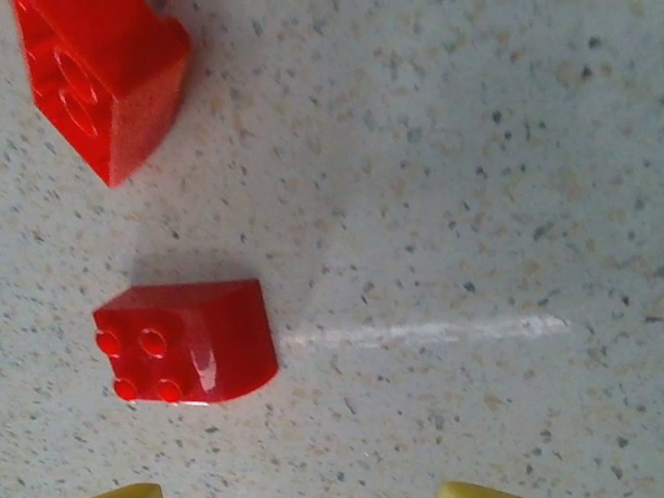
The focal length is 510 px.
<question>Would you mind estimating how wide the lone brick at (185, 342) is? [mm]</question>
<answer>Around 35mm, I'd say.</answer>
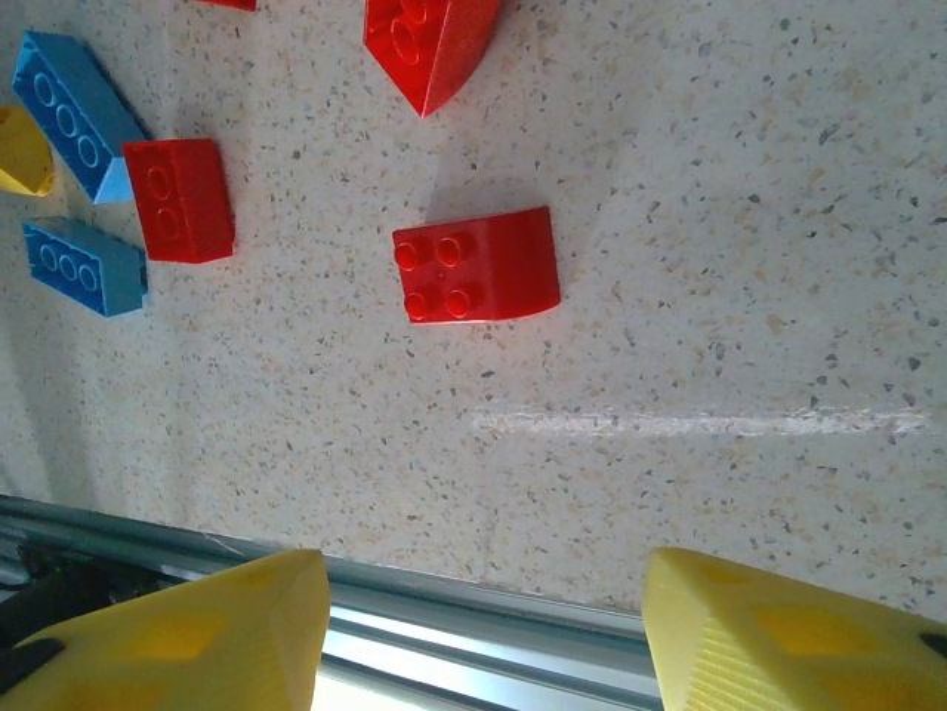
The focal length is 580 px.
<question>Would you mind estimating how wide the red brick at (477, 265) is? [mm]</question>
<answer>Around 31mm, I'd say.</answer>
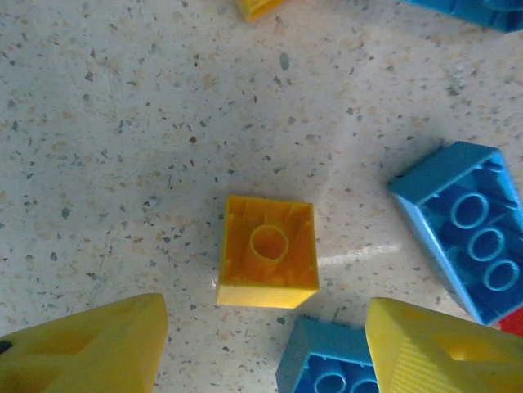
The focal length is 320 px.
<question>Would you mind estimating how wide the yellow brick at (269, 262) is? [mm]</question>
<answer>Around 31mm, I'd say.</answer>
